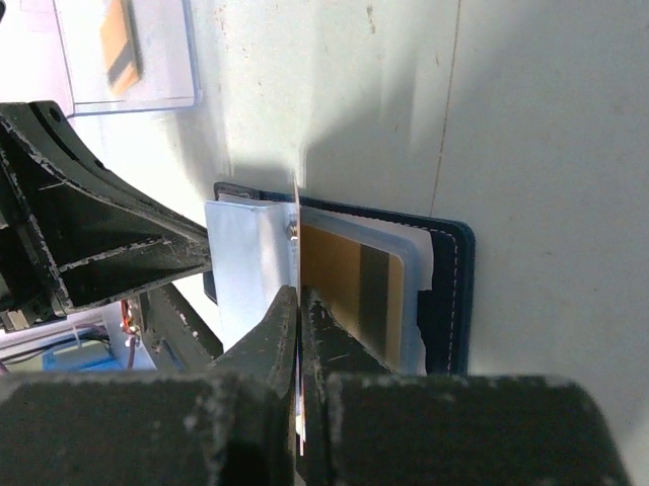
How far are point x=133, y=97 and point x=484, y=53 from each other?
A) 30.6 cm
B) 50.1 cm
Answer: A) 30.6 cm
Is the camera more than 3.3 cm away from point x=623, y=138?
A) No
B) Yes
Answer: B) Yes
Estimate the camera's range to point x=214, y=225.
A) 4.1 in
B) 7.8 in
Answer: B) 7.8 in
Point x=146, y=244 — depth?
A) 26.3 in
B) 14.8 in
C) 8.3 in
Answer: C) 8.3 in
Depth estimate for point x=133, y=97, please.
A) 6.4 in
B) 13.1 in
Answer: B) 13.1 in
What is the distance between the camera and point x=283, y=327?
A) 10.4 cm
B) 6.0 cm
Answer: A) 10.4 cm
